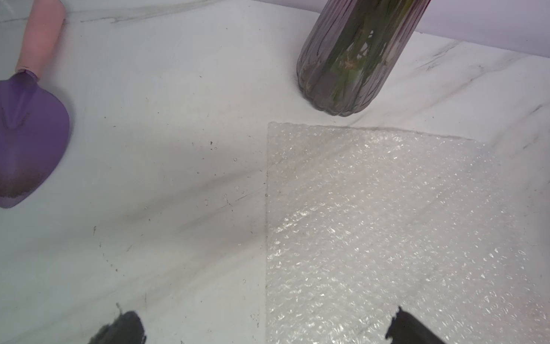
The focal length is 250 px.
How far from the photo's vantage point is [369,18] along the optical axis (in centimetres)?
23.7

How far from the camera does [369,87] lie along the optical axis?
0.281 metres

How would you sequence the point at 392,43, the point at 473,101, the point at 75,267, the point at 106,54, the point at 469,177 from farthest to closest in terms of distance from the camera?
the point at 473,101
the point at 469,177
the point at 106,54
the point at 392,43
the point at 75,267

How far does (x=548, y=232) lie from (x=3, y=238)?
0.574m

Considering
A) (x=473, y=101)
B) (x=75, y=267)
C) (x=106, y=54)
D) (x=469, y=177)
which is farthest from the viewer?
(x=473, y=101)

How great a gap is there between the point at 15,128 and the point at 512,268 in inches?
20.35

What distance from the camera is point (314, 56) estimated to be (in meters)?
0.286

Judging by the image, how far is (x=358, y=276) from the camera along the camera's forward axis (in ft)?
0.799

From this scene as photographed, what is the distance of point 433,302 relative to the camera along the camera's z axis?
0.813 feet

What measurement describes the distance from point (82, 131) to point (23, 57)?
0.079 m

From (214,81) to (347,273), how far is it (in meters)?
0.248

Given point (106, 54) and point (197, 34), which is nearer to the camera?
point (106, 54)

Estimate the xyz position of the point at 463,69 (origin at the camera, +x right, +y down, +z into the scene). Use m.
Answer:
(0.298, -0.150, 0.406)

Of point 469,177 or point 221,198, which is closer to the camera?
point 221,198

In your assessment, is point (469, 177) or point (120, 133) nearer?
point (120, 133)

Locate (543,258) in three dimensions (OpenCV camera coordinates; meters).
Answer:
(0.317, 0.097, 0.295)

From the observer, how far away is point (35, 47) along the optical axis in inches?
9.60

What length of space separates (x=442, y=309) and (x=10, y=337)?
37.0 centimetres

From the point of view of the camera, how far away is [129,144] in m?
0.251

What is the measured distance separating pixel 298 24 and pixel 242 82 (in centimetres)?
13.7

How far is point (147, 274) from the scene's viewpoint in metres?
0.210

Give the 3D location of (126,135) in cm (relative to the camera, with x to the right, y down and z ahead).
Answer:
(-15.1, -3.4, 25.4)

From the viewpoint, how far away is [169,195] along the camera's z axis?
0.785 feet
